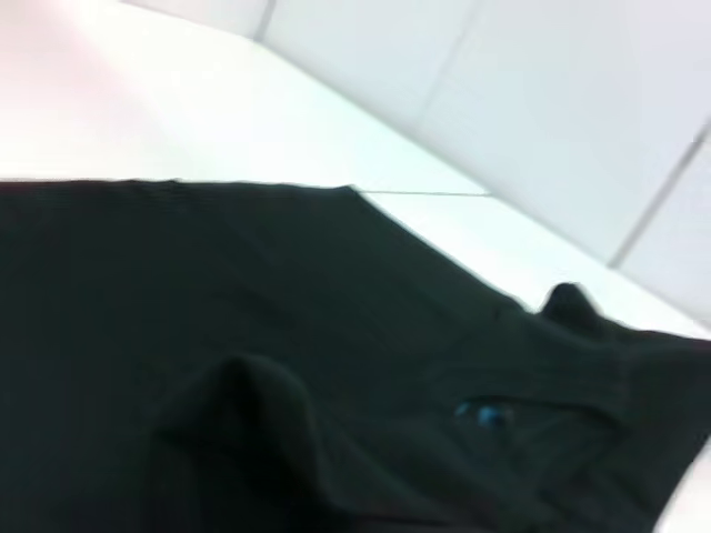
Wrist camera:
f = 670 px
Camera distance of the label seen at <483, 414>? Roughly is fine. ~42cm.
How far is the shirt seen at <279, 334> from me, looking through this camera? Roughly is fine. ~40cm.
Does the spot at pixel <378, 128> appear closer to the camera than the spot at pixel <53, 363> in this picture? No.
Which is farther from the spot the photo was taken from, the spot at pixel <268, 102> or the spot at pixel <469, 29>? The spot at pixel <469, 29>.
What's the distance from my viewpoint to the spot at pixel <352, 44>? Roughly is fine. ~121cm.
Does the spot at pixel <146, 137> or the spot at pixel <169, 429> sit farther from the camera? The spot at pixel <146, 137>.
